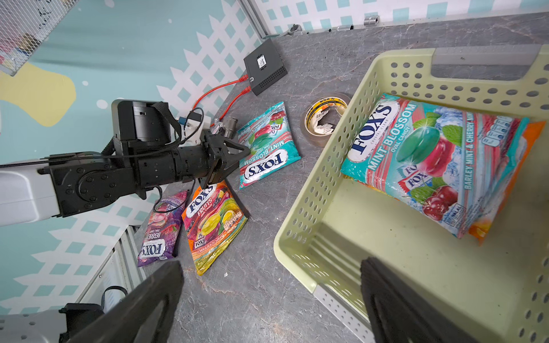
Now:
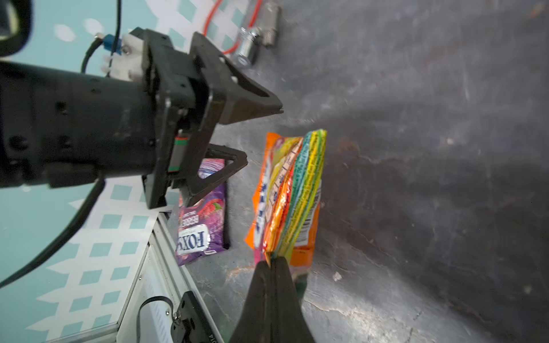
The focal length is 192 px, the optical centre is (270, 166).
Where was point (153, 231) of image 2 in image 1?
[120, 239]
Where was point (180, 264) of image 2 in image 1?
[139, 266]
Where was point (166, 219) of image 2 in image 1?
[134, 232]
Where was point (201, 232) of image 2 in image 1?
[160, 244]
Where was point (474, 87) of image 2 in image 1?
[289, 198]
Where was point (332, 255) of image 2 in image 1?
[226, 264]
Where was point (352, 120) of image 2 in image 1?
[251, 197]
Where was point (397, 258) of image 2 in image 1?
[249, 266]
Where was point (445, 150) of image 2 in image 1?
[275, 221]
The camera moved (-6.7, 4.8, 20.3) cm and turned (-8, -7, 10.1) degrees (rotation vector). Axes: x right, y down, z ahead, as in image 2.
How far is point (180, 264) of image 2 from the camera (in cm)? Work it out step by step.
Match in image 1: (139, 266)
Lens distortion: small, but non-square pixels can throw off triangulation
Estimated depth ≈ 32.5 cm
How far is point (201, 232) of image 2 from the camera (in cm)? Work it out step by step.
Match in image 1: (160, 244)
Lens distortion: small
With the camera's turn undone = (160, 244) rotated by (8, 7, -10.1) degrees = (205, 225)
Parallax in y = 225 - 232 = -7 px, too small to triangulate
Estimated depth ≈ 28.0 cm
